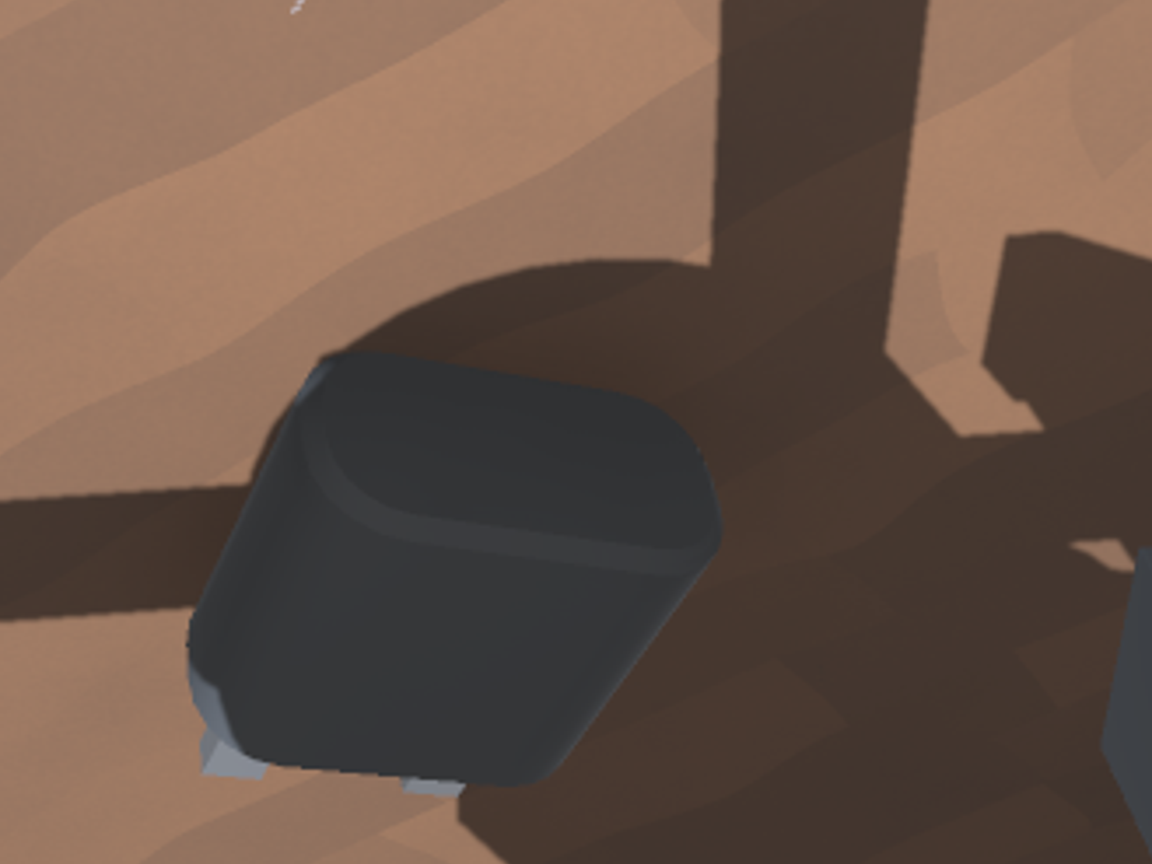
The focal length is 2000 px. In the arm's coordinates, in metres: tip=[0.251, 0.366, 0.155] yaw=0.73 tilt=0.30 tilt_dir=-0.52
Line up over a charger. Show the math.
Charger: at (442, 575)
Where the gripper would land: (190, 42)
Offset right in the picture ≈ 0.017 m
Offset up in the picture ≈ -0.042 m
Picture right, in the arm's axes = (cos(yaw), sin(yaw)) = (cos(0.73), sin(0.73)) = (0.745, 0.667)
Picture up, in the arm's axes = (-sin(yaw), cos(yaw)) = (-0.667, 0.745)
Move = offset right × picture right + offset up × picture up = 0.017 × (0.745, 0.667) + (-0.042) × (-0.667, 0.745) = (0.041, -0.020) m
Goal = tip + move = (0.251, 0.366) + (0.041, -0.020) = (0.292, 0.346) m
Length of the move = √(0.041² + (-0.020)²) = 0.046 m
Lined up before the move (within 0.02 m)? 0.046 ≥ 0.02, so no
